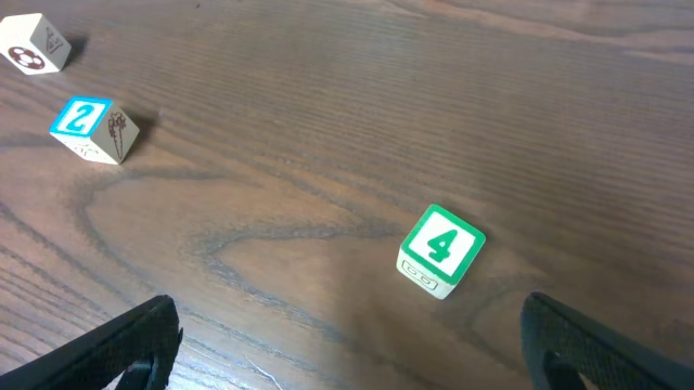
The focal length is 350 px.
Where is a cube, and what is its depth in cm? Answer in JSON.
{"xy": [35, 47], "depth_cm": 25.6}
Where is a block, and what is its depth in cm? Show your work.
Pixel: (441, 244)
Edge pixels: (416, 283), (460, 218)
Span in pixels = √((460 - 416)² + (283 - 218)²) = 78 px
True span ≈ 3.9 cm
Distance = focal length · true span / span in pixels = 350 · 3.9 / 78 = 17.5 cm
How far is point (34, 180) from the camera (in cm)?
23.0
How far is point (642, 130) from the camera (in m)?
0.215
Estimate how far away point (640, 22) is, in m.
0.258
